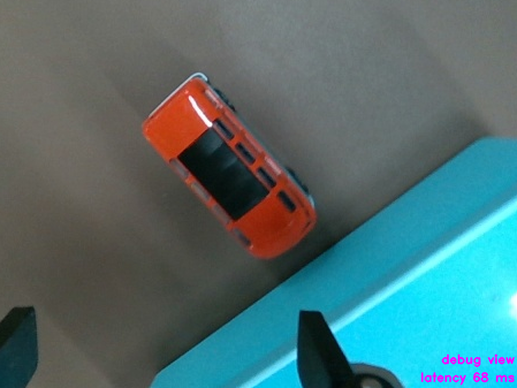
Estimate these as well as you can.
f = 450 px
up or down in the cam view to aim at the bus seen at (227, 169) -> up
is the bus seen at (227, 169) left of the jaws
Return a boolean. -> false
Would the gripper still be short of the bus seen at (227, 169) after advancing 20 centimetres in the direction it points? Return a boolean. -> false
